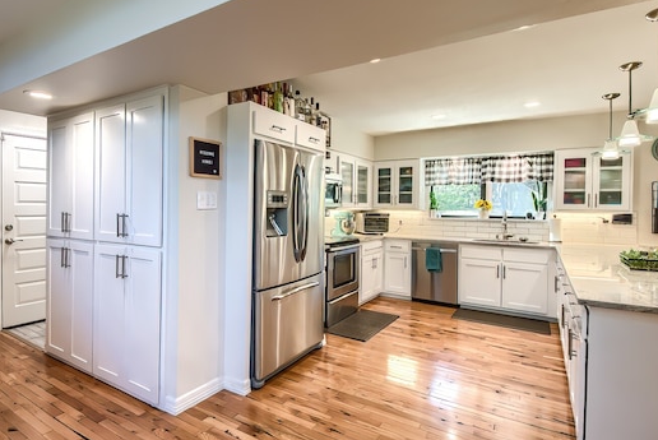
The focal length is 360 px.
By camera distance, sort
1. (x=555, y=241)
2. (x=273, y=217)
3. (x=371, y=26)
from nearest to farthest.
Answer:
(x=371, y=26)
(x=273, y=217)
(x=555, y=241)

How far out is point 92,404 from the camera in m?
2.40

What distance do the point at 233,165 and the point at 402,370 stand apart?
6.80ft

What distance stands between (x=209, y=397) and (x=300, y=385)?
2.09 ft

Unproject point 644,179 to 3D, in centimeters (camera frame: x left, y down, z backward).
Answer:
(-363, -48, -428)

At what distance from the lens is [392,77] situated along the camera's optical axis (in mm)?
3149

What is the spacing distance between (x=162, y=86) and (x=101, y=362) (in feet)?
6.80

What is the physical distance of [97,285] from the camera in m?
2.72

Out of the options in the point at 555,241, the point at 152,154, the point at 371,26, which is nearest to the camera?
the point at 371,26

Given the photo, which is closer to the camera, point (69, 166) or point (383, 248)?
point (69, 166)

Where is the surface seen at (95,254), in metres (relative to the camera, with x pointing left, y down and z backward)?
(1.79, 0.26, -2.73)

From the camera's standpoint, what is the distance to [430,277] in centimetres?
495

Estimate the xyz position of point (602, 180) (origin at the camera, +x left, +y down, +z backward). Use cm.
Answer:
(-321, -48, -436)

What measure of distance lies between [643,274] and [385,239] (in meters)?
3.07

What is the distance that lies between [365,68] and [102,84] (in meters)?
1.92

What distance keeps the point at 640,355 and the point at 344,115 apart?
357cm

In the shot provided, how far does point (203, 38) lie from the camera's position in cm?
162

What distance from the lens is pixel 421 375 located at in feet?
9.50

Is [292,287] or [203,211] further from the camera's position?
[292,287]

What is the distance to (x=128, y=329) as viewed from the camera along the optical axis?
2.54m

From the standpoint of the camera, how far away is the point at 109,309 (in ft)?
8.71

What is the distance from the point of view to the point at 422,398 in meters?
2.56

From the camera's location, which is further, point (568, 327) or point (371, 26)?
point (568, 327)
